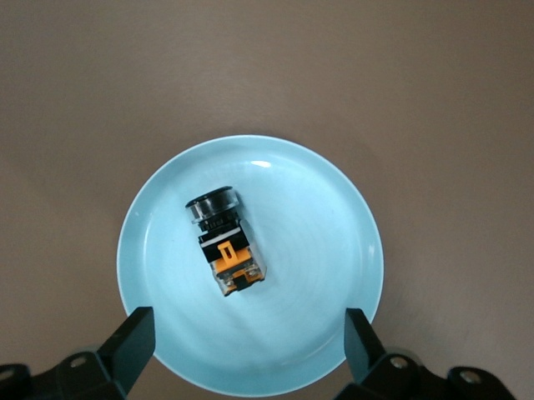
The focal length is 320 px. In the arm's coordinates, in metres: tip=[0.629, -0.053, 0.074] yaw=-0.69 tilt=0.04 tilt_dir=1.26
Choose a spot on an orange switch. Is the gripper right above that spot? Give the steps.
Orange switch: at (226, 245)
Spot straight below the gripper: (257, 281)
Offset right in the image ~ -0.017 m
Offset up in the image ~ 0.034 m
Image right, in the arm's axes = (cos(yaw), sin(yaw)) = (cos(-0.69), sin(-0.69)) = (0.771, -0.637)
Image up, in the arm's axes = (-sin(yaw), cos(yaw)) = (0.637, 0.771)
Move = offset right * image right + offset up * image up = -0.017 * (0.771, -0.637) + 0.034 * (0.637, 0.771) = (0.009, 0.037) m
Target = tip + move = (0.629, -0.053) + (0.009, 0.037) = (0.638, -0.016) m
Length of the move = sqrt(0.009**2 + 0.037**2) = 0.038 m
Lined up (within 0.02 m)? 0.038 >= 0.02, so no
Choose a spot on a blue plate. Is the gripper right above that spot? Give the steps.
Blue plate: at (334, 209)
Spot straight below the gripper: (257, 281)
Offset right in the image ~ 0.056 m
Offset up in the image ~ 0.053 m
Image right, in the arm's axes = (cos(yaw), sin(yaw)) = (cos(-0.69), sin(-0.69)) = (0.771, -0.637)
Image up, in the arm's axes = (-sin(yaw), cos(yaw)) = (0.637, 0.771)
Move = offset right * image right + offset up * image up = 0.056 * (0.771, -0.637) + 0.053 * (0.637, 0.771) = (0.077, 0.005) m
Target = tip + move = (0.629, -0.053) + (0.077, 0.005) = (0.706, -0.048) m
Length of the move = sqrt(0.077**2 + 0.005**2) = 0.077 m
Lined up (within 0.02 m)? 0.077 >= 0.02, so no
